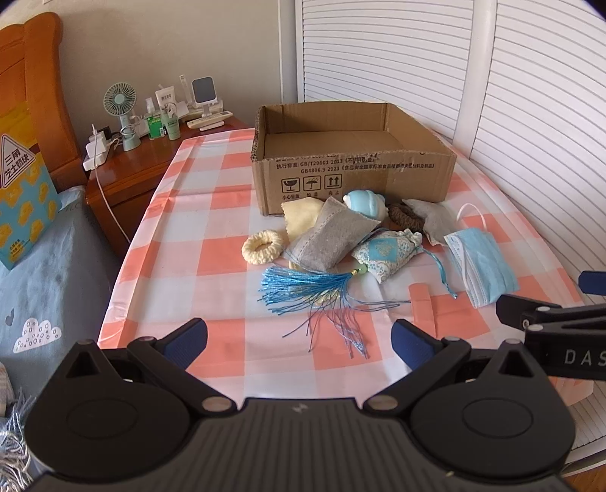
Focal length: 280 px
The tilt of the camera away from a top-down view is 45°.
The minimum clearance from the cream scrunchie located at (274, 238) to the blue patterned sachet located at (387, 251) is 7.2cm.
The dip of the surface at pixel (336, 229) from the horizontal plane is 16°.
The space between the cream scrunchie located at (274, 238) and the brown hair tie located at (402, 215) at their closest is 12.4cm.
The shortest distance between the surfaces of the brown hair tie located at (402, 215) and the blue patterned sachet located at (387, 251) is 1.3cm.
